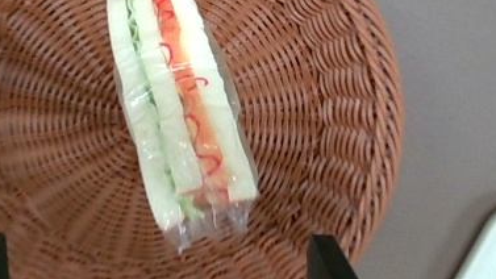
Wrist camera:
What advance is still needed to bring the fingertips level with the sandwich near (176,105)? A rough figure will do. Answer: 8 cm.
So if I just push forward from here, do I pass within 5 cm of the sandwich near (176,105)? True or false? Answer: True.
